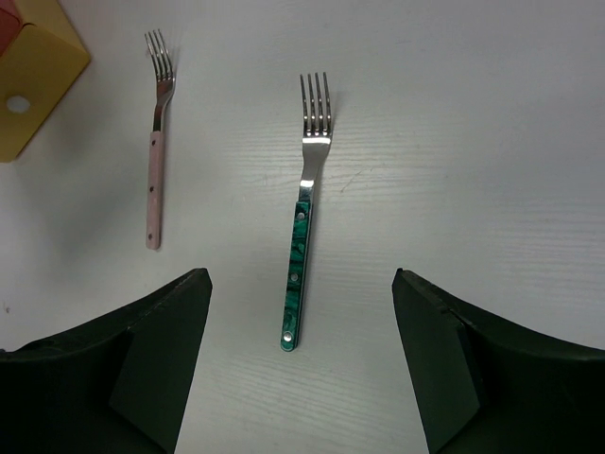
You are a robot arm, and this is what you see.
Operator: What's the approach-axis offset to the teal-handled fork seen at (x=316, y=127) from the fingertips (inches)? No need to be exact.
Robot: 7 in
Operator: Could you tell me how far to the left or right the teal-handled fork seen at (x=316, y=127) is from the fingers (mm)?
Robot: 12 mm to the right
